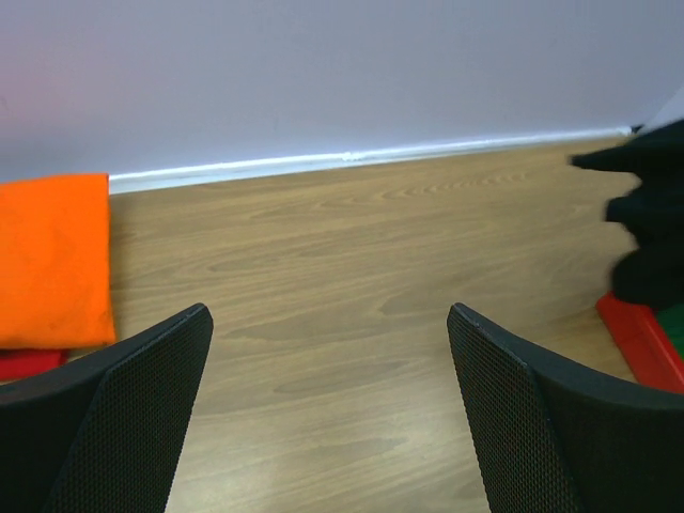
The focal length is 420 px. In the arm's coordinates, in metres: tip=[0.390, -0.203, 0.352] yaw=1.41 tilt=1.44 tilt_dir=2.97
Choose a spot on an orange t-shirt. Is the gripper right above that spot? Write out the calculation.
Orange t-shirt: at (53, 257)
Going straight down, the gripper lands at: (303, 452)
Offset right in the picture ≈ -0.285 m
Offset up in the picture ≈ 0.183 m
Picture right, in the arm's axes = (cos(yaw), sin(yaw)) = (cos(1.41), sin(1.41)) = (0.160, 0.987)
Picture up, in the arm's axes = (-sin(yaw), cos(yaw)) = (-0.987, 0.160)
Move = offset right * picture right + offset up * picture up = -0.285 * (0.160, 0.987) + 0.183 * (-0.987, 0.160) = (-0.226, -0.252) m
Target = tip + move = (0.390, -0.203) + (-0.226, -0.252) = (0.164, -0.455) m
Length of the move = sqrt((-0.226)^2 + (-0.252)^2) = 0.338 m
Lined up (within 0.02 m)? 0.338 >= 0.02, so no
